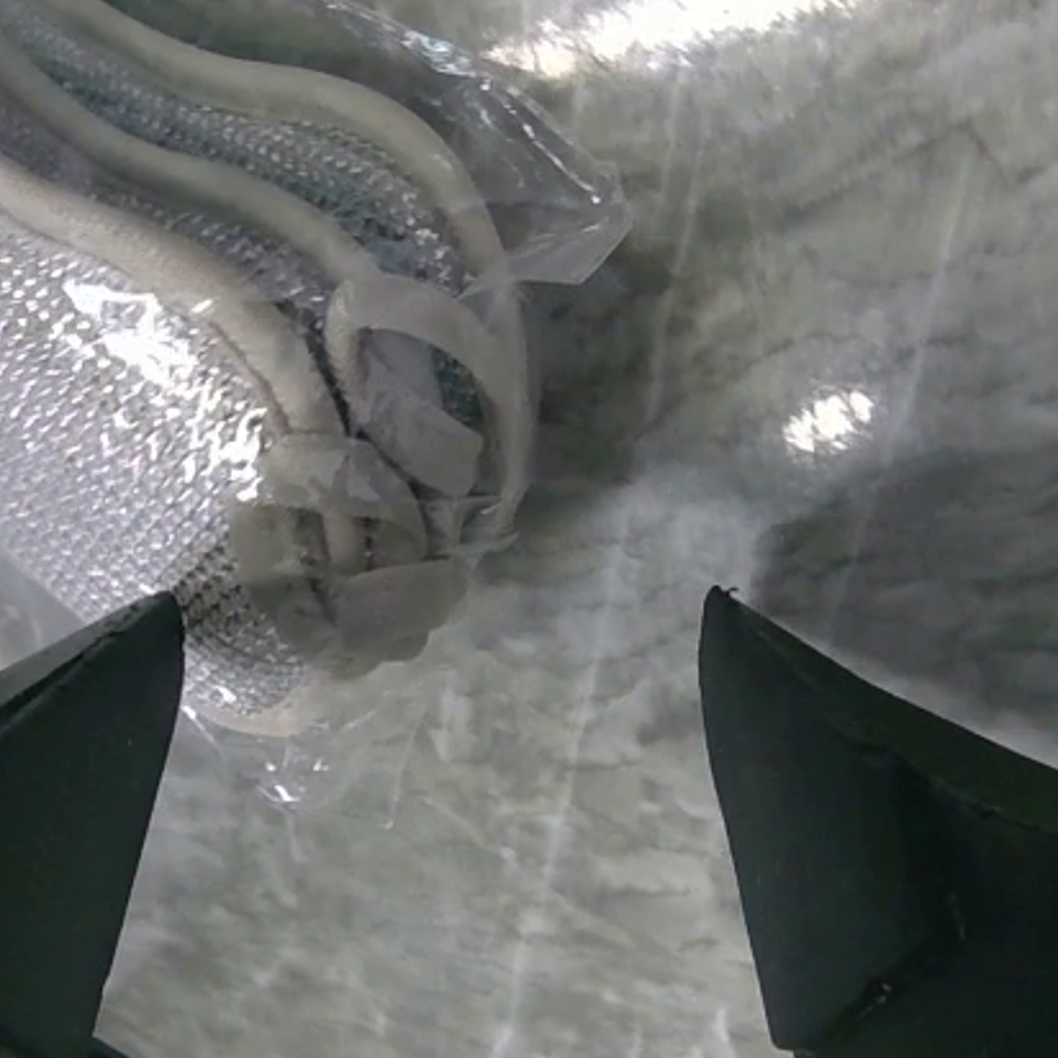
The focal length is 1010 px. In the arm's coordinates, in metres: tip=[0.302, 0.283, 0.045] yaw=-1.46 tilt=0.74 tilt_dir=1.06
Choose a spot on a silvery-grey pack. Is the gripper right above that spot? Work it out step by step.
Silvery-grey pack: at (121, 322)
Where the gripper would land: (436, 623)
Offset right in the picture ≈ -0.030 m
Offset up in the picture ≈ 0.046 m
Picture right, in the arm's axes = (cos(yaw), sin(yaw)) = (cos(-1.46), sin(-1.46)) = (0.111, -0.994)
Picture up, in the arm's axes = (-sin(yaw), cos(yaw)) = (0.994, 0.111)
Move = offset right × picture right + offset up × picture up = -0.030 × (0.111, -0.994) + 0.046 × (0.994, 0.111) = (0.042, 0.035) m
New position = tip + move = (0.302, 0.283) + (0.042, 0.035) = (0.344, 0.318) m
Distance to move = √(0.042² + 0.035²) = 0.055 m
Lined up (within 0.02 m)? 0.055 ≥ 0.02, so no
